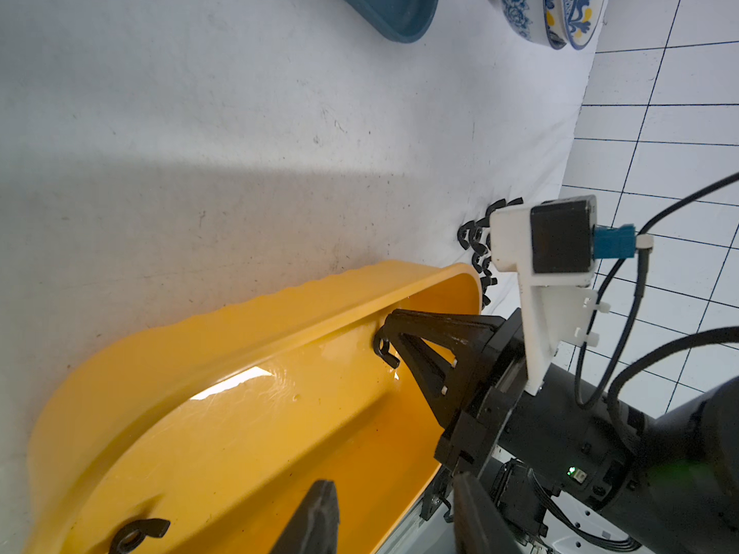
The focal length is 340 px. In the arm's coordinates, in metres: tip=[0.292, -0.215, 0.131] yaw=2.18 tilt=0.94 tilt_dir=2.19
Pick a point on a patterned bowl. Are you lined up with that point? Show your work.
Patterned bowl: at (582, 17)
Spot straight below the gripper: (180, 346)
Offset right in the picture ≈ 0.289 m
Offset up in the picture ≈ 0.147 m
Picture right, in the arm's axes = (cos(yaw), sin(yaw)) = (cos(2.18), sin(2.18)) = (-0.572, 0.820)
Picture up, in the arm's axes = (-sin(yaw), cos(yaw)) = (-0.820, -0.572)
Move = offset right × picture right + offset up × picture up = 0.289 × (-0.572, 0.820) + 0.147 × (-0.820, -0.572) = (-0.286, 0.153) m
New position = tip + move = (0.292, -0.215) + (-0.286, 0.153) = (0.006, -0.062) m
Length of the move = √((-0.286)² + 0.153²) = 0.324 m
Lined up (within 0.02 m)? 0.324 ≥ 0.02, so no
